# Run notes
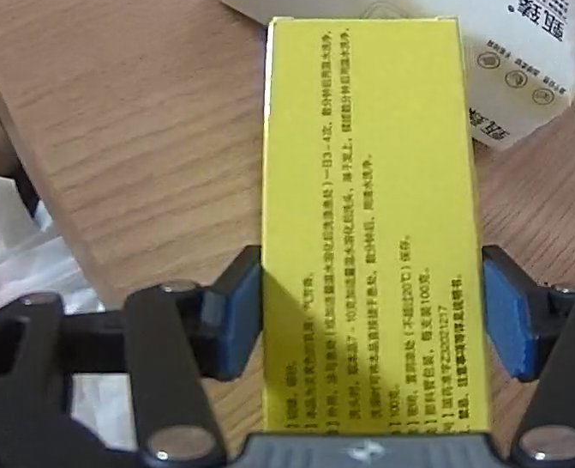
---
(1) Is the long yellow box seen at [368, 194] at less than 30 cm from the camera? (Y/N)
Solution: Y
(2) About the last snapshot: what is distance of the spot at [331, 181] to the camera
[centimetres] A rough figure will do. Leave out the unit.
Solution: 13
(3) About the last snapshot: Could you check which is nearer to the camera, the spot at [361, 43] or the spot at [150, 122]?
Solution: spot at [361, 43]
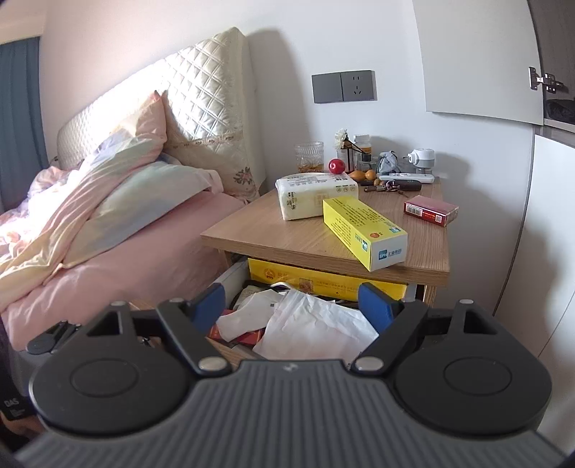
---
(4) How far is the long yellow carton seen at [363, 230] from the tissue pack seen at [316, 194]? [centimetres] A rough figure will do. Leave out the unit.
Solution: 15
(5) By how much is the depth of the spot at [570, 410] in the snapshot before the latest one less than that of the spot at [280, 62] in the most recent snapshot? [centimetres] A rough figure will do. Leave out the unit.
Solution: 65
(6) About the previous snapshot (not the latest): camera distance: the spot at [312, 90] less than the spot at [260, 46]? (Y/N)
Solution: Y
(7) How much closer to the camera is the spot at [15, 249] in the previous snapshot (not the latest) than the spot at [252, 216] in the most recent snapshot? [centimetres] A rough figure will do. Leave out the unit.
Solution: 24
